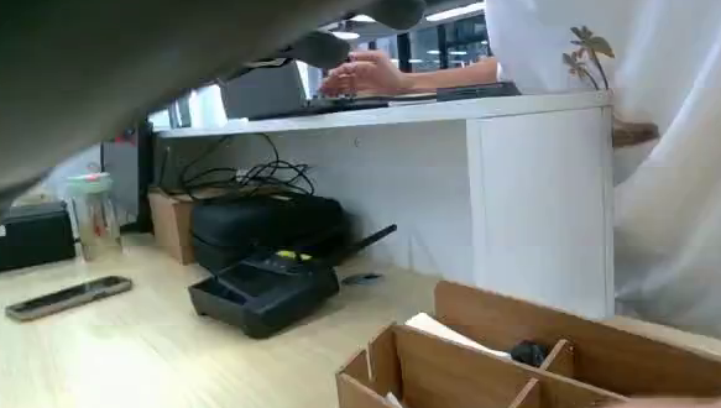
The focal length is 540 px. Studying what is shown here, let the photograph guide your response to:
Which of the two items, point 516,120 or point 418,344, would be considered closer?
point 418,344

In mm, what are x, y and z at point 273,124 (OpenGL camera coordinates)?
(-120, 113, -772)

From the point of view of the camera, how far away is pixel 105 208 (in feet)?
3.74

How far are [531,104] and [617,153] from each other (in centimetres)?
16.6

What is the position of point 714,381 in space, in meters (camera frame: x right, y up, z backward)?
(0.139, -0.070, -0.198)

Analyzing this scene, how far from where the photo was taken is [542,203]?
484 mm

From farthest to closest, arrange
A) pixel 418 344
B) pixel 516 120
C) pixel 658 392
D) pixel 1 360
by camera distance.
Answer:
pixel 1 360 → pixel 516 120 → pixel 418 344 → pixel 658 392

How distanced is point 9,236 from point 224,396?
2.703 ft

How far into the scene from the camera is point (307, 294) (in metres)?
0.66

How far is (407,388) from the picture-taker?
31.4cm

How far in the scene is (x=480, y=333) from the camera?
0.985 feet

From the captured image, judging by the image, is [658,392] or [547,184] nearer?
[658,392]

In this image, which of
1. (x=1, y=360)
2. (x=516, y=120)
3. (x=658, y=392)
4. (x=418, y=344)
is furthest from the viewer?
(x=1, y=360)

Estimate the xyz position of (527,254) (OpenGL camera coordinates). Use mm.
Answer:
(153, -46, -479)

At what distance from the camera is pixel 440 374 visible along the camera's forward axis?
0.29 meters

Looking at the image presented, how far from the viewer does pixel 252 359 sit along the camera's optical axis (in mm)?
576

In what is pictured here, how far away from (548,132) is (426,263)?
1.202 ft

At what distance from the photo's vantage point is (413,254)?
822 millimetres

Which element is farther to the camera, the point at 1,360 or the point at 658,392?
the point at 1,360

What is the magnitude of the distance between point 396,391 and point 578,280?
294 millimetres

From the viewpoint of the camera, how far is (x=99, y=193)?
44.54 inches

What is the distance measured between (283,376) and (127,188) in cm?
85.5

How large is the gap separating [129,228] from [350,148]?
686 millimetres
